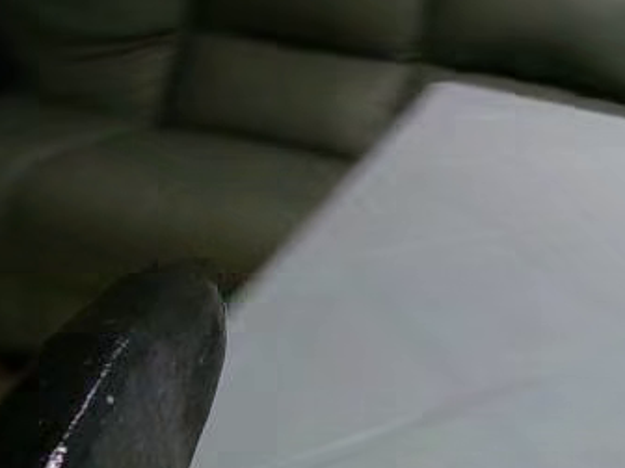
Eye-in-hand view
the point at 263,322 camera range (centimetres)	29.7
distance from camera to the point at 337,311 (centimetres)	31.3
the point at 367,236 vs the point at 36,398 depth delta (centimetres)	32.7
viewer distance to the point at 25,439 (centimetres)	6.5
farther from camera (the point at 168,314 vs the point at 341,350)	point at 341,350
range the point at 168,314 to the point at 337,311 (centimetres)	23.0
